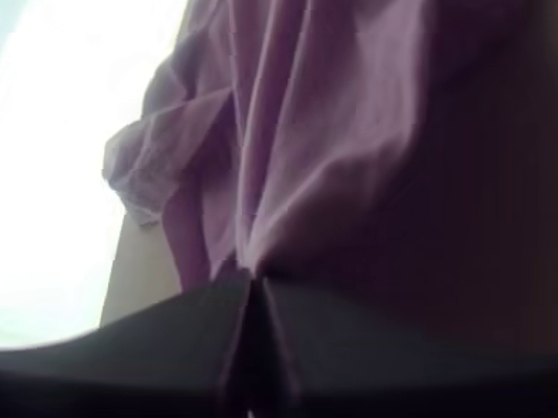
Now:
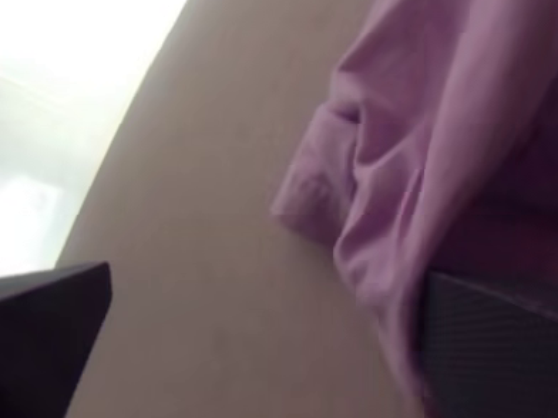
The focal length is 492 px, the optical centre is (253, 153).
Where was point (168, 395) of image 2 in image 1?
out of view
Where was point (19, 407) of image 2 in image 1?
on the gripper
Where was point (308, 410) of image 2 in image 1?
out of view
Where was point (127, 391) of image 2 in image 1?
out of view
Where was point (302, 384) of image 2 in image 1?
out of view
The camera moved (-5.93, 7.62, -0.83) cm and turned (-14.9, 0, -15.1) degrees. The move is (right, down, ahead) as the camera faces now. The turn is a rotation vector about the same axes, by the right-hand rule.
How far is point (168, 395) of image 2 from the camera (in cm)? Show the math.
Match in image 1: out of view, so can't triangulate
Depth by eye: about 22.9 cm
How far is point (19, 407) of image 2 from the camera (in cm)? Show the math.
Match in image 1: it moves with the camera, so can't triangulate
Depth by eye: about 6.7 cm
